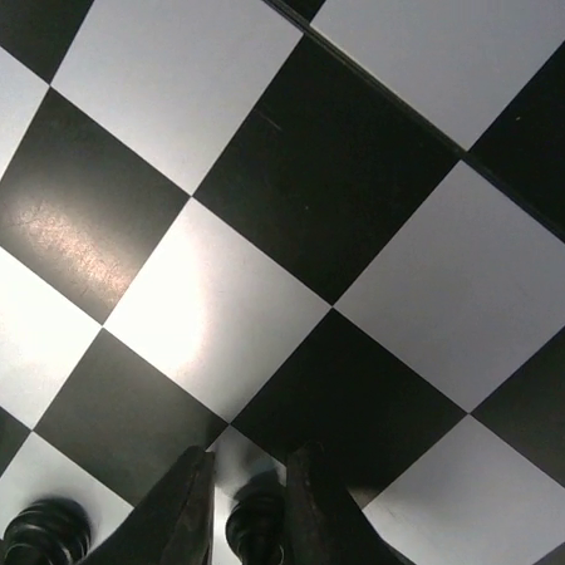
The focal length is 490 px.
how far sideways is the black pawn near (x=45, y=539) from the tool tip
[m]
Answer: 0.045 m to the left
